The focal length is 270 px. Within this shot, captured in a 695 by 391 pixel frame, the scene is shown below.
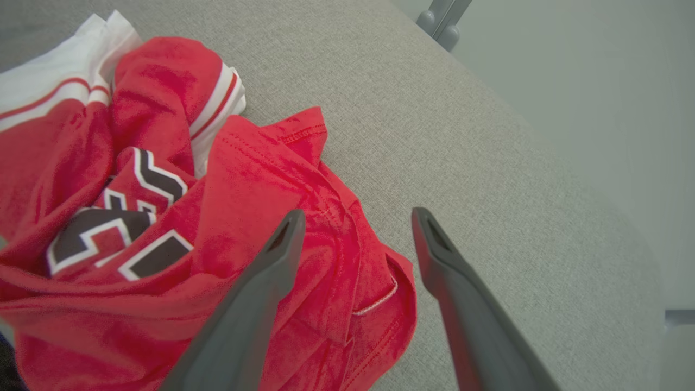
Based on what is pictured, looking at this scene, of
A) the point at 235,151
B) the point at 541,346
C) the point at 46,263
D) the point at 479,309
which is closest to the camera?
the point at 479,309

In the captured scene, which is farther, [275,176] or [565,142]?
[565,142]

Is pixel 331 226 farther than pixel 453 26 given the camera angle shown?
No

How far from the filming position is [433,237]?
0.091m

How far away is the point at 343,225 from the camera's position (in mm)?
163

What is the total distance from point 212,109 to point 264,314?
0.141 meters

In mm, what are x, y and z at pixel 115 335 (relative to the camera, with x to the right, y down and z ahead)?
(-91, 55, 101)

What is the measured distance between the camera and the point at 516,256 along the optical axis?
245 mm

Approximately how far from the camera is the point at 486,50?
583mm

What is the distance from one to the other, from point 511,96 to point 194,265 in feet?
2.351

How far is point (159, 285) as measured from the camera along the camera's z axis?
0.319 ft

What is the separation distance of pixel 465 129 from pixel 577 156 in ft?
1.661

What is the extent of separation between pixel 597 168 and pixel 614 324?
47.8cm

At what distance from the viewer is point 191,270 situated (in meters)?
0.105

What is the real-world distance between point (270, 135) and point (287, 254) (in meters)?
0.088

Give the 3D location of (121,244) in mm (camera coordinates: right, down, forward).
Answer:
(-95, 21, 110)

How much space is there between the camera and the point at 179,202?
12.6 cm

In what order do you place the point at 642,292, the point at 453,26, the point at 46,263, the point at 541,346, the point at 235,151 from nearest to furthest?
the point at 46,263
the point at 235,151
the point at 541,346
the point at 642,292
the point at 453,26

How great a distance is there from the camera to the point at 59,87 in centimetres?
12.5

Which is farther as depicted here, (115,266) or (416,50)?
(416,50)

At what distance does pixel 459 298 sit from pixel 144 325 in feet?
0.389

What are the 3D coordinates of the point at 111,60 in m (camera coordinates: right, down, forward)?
(-0.133, -0.077, 0.145)

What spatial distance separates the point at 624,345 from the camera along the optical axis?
253mm
